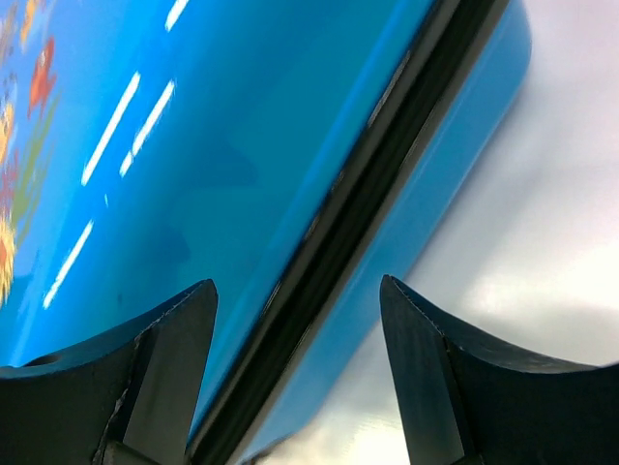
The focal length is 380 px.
Query: quick q: the spot at pixel column 454, row 219 farther from cam than the luggage at pixel column 194, row 174?
Result: yes
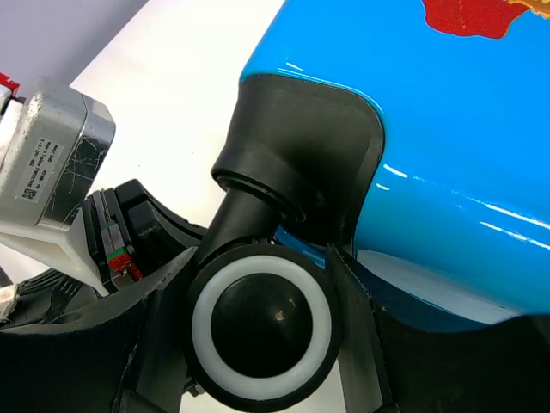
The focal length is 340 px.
Query: quick q: the wheel at pixel column 259, row 323 farther from cam than the black corner housing at pixel column 309, row 146?
Result: no
